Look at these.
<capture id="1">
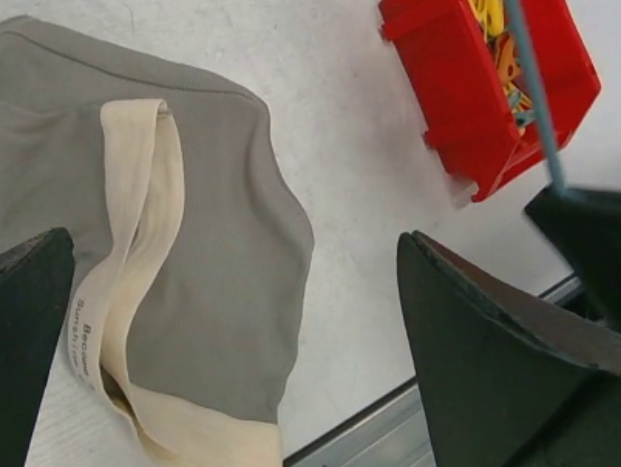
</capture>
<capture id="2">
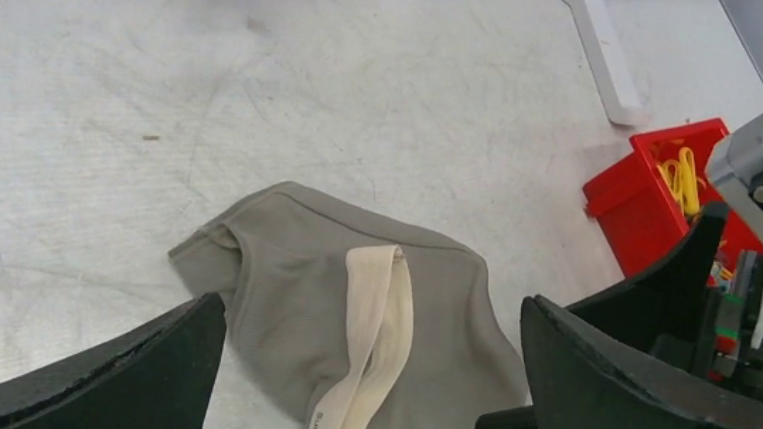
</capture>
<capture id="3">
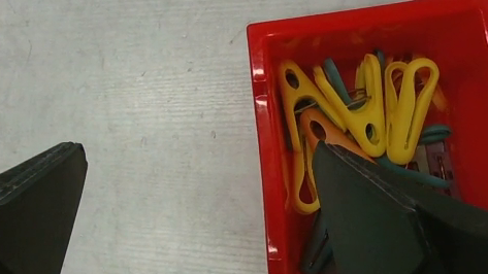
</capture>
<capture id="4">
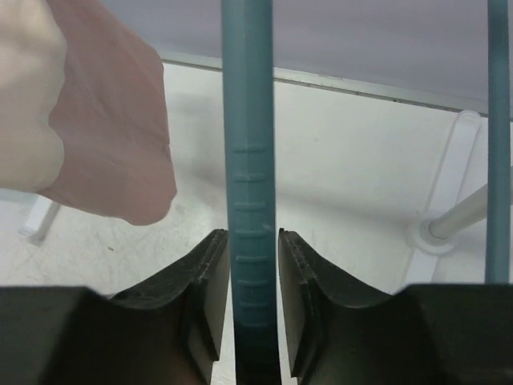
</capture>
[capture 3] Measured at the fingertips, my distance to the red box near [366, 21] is 0.113 m.
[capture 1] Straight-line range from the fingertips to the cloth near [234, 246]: 0.227 m.
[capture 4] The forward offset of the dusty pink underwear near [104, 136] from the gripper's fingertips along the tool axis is 0.166 m.
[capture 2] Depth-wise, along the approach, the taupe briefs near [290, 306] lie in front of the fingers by 0.103 m.
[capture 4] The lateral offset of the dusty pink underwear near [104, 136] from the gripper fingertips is 0.150 m to the left.
